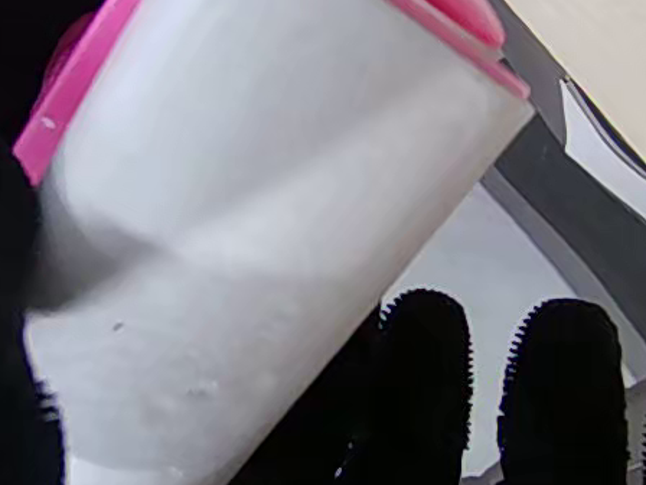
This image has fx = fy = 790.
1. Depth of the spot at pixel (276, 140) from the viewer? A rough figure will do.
roughly 9 centimetres
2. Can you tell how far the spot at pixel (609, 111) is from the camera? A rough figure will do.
roughly 56 centimetres
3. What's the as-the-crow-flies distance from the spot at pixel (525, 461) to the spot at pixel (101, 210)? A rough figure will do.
roughly 7 centimetres
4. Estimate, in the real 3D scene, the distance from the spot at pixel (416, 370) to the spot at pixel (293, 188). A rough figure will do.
roughly 5 centimetres
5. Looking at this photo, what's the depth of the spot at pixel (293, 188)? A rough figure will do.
roughly 9 centimetres
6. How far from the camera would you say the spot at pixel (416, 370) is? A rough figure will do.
roughly 13 centimetres
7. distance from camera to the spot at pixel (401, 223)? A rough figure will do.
roughly 10 centimetres
